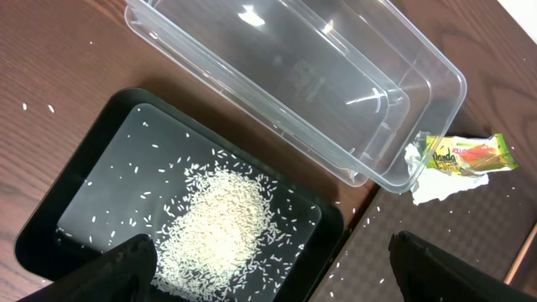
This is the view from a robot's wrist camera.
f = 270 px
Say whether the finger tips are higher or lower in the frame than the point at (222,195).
lower
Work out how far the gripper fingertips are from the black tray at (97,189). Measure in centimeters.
25.0 cm
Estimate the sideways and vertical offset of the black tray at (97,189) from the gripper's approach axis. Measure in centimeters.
left by 17.5 cm; down by 8.3 cm
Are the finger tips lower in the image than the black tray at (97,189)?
yes
